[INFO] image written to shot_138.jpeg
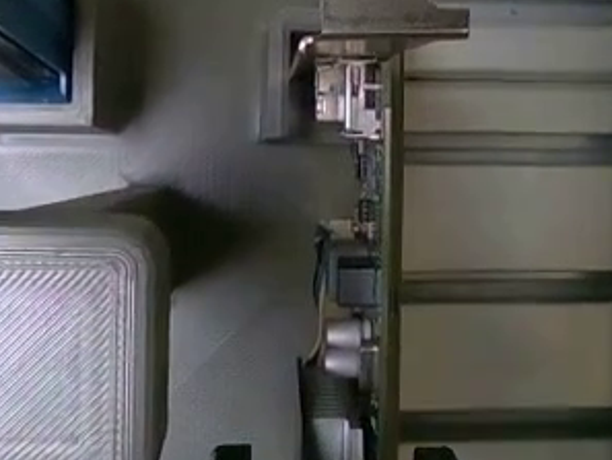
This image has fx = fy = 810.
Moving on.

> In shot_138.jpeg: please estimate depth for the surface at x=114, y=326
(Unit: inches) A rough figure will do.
3
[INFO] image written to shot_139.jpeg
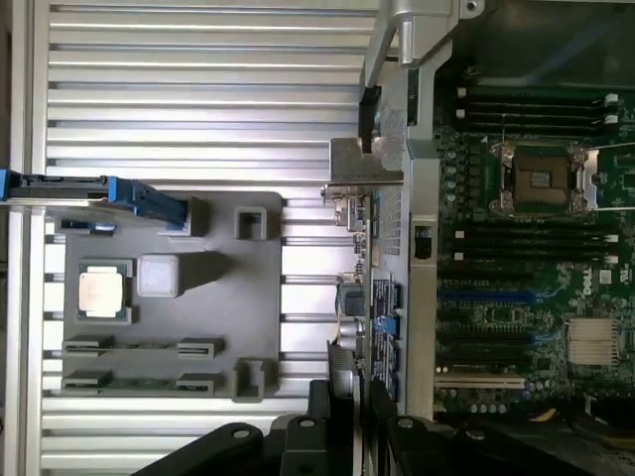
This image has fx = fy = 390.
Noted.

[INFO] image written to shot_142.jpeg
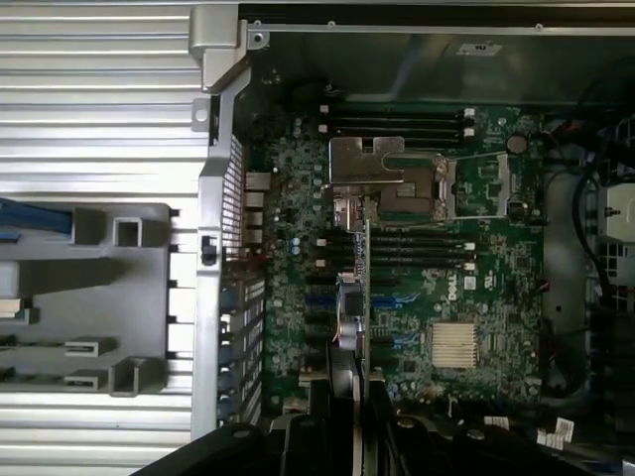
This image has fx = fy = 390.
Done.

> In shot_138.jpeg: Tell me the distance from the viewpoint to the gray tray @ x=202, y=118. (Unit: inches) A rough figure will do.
9
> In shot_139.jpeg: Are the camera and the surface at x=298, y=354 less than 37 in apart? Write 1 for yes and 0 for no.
1
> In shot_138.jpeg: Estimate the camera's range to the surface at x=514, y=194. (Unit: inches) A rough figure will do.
9
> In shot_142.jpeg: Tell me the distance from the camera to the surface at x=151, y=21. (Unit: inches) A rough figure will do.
17
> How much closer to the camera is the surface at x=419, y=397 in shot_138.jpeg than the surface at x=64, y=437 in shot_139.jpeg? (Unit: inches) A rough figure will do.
6
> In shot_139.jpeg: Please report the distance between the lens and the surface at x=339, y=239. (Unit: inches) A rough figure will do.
16
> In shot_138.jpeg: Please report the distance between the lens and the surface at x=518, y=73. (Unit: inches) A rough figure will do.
9
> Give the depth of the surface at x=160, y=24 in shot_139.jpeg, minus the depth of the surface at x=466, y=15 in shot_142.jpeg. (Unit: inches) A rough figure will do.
5
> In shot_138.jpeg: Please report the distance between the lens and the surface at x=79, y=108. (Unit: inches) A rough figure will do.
7
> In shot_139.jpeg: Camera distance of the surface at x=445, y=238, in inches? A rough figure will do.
15
